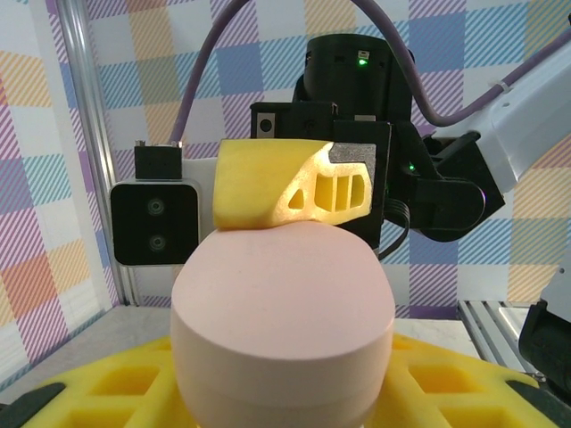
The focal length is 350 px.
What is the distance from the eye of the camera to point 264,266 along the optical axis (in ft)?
0.224

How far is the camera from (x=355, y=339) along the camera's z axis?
5.3 cm

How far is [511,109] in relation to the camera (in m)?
0.242

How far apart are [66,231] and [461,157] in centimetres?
72.6

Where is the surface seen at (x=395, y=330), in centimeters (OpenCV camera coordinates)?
(19.8, 19.8, 59.9)

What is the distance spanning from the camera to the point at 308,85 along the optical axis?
0.227 meters

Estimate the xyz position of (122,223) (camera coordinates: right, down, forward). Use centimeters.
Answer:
(-7.5, 0.4, 16.5)

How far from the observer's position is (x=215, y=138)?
717 mm

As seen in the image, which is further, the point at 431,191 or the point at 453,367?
the point at 431,191

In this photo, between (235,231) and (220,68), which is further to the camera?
(220,68)

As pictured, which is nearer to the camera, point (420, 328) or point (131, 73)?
point (420, 328)

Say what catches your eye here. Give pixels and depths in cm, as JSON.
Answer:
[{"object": "pink charging case", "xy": [284, 312], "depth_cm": 5.7}]

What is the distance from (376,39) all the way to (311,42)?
41 millimetres

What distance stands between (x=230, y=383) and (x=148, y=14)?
0.797 meters

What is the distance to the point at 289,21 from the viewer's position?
0.630m

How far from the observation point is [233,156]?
0.096m

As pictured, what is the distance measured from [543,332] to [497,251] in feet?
1.086

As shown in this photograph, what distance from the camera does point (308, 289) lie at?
63 millimetres
